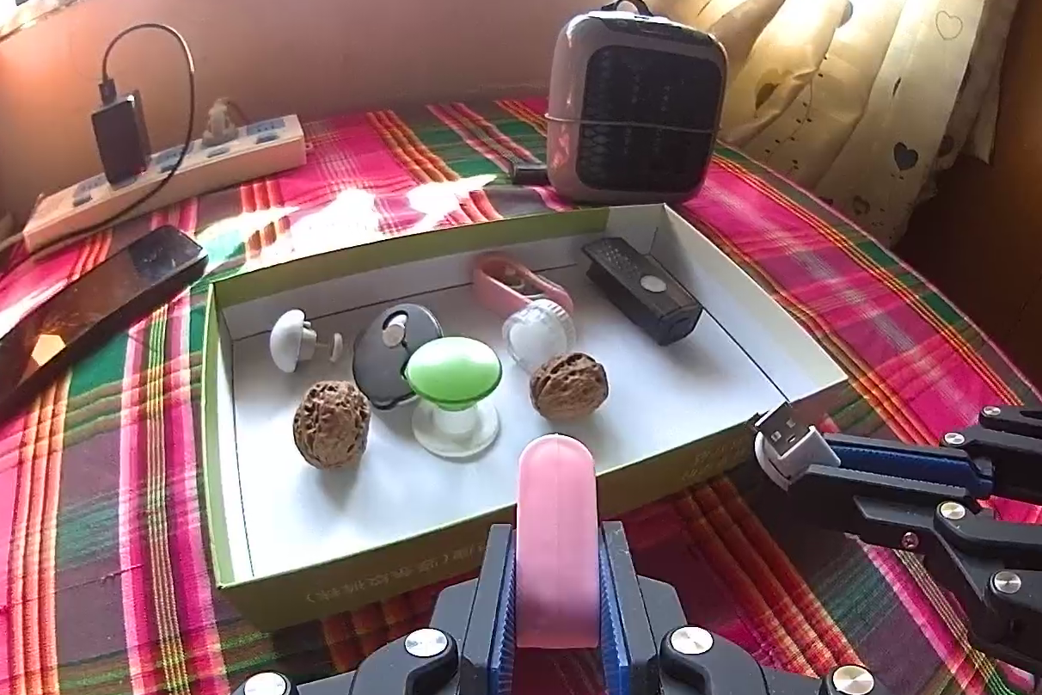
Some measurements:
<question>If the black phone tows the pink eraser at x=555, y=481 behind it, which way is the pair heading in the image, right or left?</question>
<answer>Left.</answer>
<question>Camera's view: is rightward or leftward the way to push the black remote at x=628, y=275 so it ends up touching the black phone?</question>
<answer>Leftward.</answer>
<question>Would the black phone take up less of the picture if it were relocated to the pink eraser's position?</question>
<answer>No.</answer>
